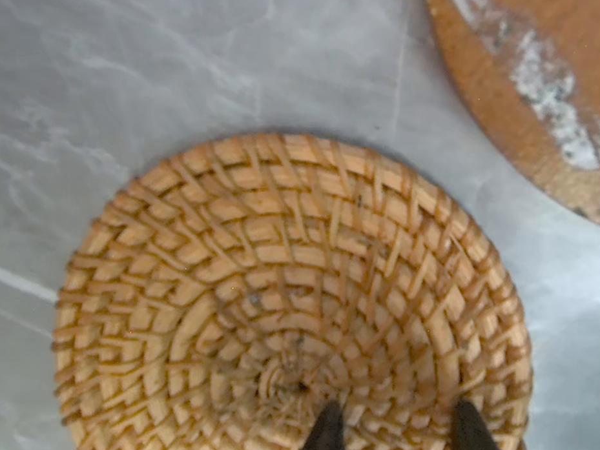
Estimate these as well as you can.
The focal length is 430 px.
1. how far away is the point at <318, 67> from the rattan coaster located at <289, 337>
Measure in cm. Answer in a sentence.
The Euclidean distance from the rattan coaster located at <289, 337> to the point at <318, 67> measures 5.5 centimetres.
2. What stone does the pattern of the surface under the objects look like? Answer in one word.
Marble
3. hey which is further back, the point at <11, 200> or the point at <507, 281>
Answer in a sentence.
Between the point at <11, 200> and the point at <507, 281>, the greater distance from the camera belongs to the point at <11, 200>.
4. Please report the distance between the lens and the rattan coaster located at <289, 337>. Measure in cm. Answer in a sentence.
Judging by eye, the rattan coaster located at <289, 337> is 10.1 centimetres from the camera.
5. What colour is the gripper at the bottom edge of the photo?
Dark grey or black
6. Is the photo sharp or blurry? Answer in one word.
Blurry
